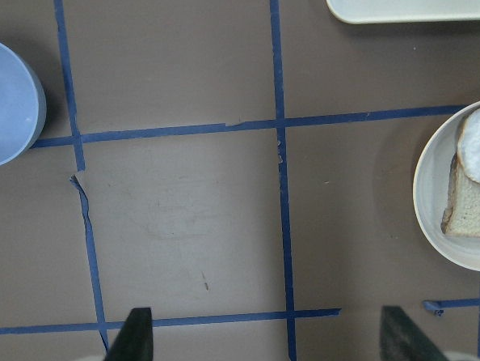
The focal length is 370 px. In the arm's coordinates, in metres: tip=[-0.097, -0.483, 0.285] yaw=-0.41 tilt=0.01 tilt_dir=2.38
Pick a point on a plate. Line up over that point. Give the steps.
Plate: pixel (430, 188)
Going straight down, the gripper lands at: (249, 202)
Error right in the picture ≈ 0.212 m
Error up in the picture ≈ 0.014 m
Picture right, in the arm's axes = (cos(yaw), sin(yaw)) = (cos(-0.41), sin(-0.41)) = (0.917, -0.399)
Picture up, in the arm's axes = (-sin(yaw), cos(yaw)) = (0.399, 0.917)
Move = error right × picture right + error up × picture up = 0.212 × (0.917, -0.399) + 0.014 × (0.399, 0.917) = (0.200, -0.072) m
Target = tip + move = (-0.097, -0.483) + (0.200, -0.072) = (0.103, -0.555) m
Length of the move = √(0.200² + (-0.072)²) = 0.213 m
Lined up before the move (within 0.02 m)? 0.213 ≥ 0.02, so no
